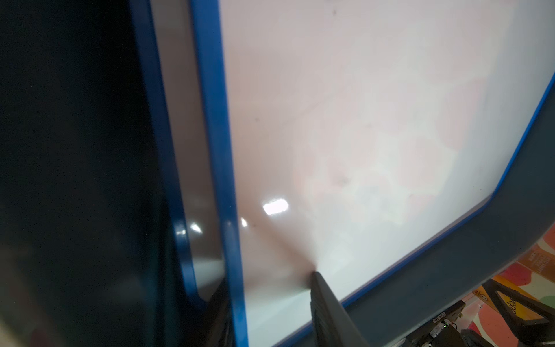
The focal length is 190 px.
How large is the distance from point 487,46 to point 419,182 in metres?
0.05

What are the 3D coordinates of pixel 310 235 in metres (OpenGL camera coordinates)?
(0.015, -0.026, -0.082)

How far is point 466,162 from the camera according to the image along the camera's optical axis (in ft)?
0.31

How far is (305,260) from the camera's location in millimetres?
89

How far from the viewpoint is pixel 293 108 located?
0.05 metres

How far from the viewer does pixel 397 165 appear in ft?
0.25

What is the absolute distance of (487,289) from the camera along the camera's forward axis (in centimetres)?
27.1

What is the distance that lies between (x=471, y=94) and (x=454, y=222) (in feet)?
0.28

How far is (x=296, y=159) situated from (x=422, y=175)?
0.06 m

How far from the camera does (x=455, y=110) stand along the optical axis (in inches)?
2.92

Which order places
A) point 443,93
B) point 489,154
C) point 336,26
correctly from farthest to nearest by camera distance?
point 489,154
point 443,93
point 336,26

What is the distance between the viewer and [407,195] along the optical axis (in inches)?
3.45

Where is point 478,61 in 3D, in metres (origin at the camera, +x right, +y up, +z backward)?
(0.072, 0.036, -0.068)

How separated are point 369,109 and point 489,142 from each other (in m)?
0.08

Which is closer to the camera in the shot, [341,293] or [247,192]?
[247,192]

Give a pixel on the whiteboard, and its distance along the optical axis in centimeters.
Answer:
(360,120), 6.1 centimeters

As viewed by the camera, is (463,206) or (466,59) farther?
(463,206)

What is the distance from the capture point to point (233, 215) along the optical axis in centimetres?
6.3
